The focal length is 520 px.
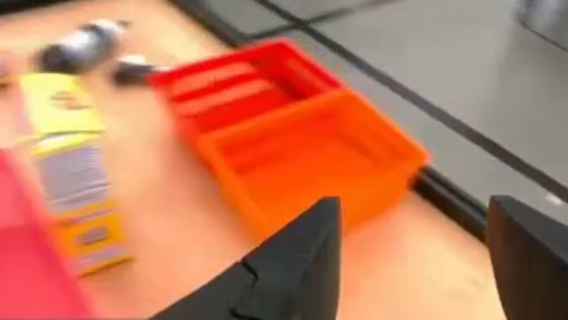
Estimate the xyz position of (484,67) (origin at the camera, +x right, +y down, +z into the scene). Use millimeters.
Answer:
(896, -410, 2176)

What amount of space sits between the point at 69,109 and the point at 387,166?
247mm

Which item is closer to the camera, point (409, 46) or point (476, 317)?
point (476, 317)

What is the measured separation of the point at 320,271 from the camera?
8.1 cm

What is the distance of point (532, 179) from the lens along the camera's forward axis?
5.429 feet

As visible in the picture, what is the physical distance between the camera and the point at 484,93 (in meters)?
2.025

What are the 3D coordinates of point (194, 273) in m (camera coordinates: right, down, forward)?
(-0.062, 0.081, 0.392)

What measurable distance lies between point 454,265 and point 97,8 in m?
0.546

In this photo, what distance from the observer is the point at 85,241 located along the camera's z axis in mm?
365

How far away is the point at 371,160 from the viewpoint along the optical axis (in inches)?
18.03

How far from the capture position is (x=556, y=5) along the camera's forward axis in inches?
106.28

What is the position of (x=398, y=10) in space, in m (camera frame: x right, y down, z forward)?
(0.588, -0.765, 2.541)

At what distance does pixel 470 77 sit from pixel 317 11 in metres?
0.816

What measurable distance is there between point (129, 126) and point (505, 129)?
1.661 m

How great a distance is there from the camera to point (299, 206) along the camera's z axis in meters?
0.436

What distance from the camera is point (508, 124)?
1878 mm

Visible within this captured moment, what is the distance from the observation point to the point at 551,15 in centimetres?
261.4

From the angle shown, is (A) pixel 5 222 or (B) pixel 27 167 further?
(B) pixel 27 167

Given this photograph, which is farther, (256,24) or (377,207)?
(256,24)

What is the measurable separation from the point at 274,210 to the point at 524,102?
187.1 cm

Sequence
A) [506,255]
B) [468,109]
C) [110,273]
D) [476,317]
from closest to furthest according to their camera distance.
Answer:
1. [506,255]
2. [476,317]
3. [110,273]
4. [468,109]

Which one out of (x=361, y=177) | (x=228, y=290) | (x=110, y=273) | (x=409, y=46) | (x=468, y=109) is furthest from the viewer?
(x=409, y=46)

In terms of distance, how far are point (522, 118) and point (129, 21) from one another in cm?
167.9
